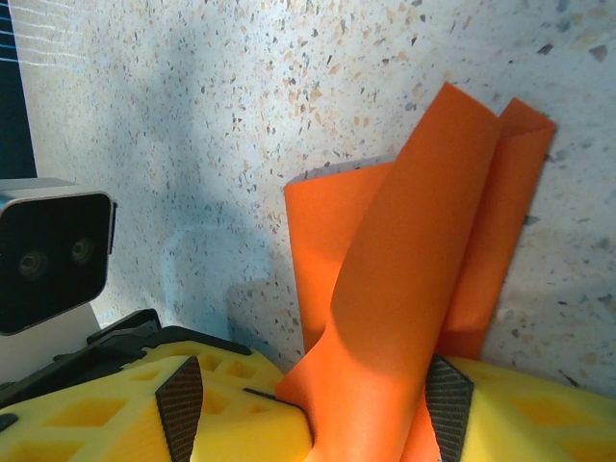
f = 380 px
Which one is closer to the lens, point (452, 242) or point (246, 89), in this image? point (452, 242)
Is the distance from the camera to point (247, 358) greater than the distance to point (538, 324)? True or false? True.
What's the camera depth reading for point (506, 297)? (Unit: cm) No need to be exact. 8
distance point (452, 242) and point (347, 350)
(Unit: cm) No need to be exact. 4
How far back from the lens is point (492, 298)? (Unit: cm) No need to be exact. 8
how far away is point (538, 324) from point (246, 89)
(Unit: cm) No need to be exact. 12
